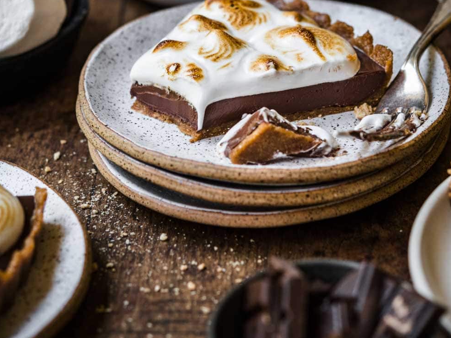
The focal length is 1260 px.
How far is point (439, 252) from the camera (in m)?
0.494
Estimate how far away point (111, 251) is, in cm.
53.0
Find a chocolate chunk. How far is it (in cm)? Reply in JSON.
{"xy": [277, 314], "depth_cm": 44.2}
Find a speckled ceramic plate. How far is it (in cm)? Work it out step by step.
Location: (202, 153)
Opposite edges: (82, 106), (449, 110)
Size in pixels = √((449 - 82)² + (110 - 106)²) = 367 px
Physical size ≈ 15.9 cm
Depth = focal length · physical size / size in pixels = 1260 · 15.9 / 367 = 54.6 cm
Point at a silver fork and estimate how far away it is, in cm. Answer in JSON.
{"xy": [410, 77], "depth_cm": 56.9}
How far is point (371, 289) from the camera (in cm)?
44.9
